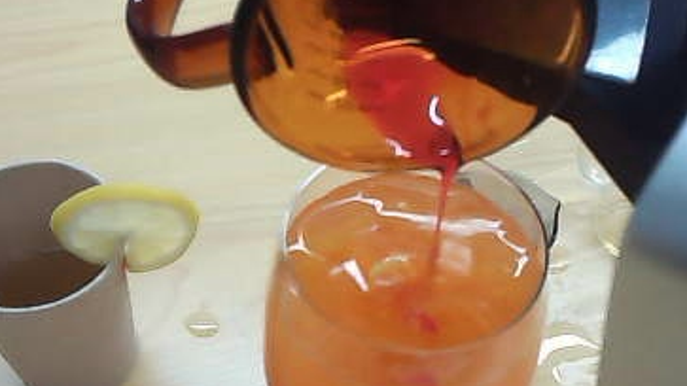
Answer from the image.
[request] If the camera focused exactly on the grenadine, would the beige paper cup be blurred because it lies in front of the focus or behind the focus?
[reply] behind the focus
[request] Switching sharp focus from the grenadine to the beige paper cup, should the focus distance move nearer or farther?
[reply] farther
[request] Which way would a fan aimed from the grenadine at the beige paper cup push the air, left or right as seen by the camera?
[reply] left
[request] To spot the grenadine near the end of an edge-to-edge sweep of the photo, should the sweep begin at the right or left edge?
[reply] left
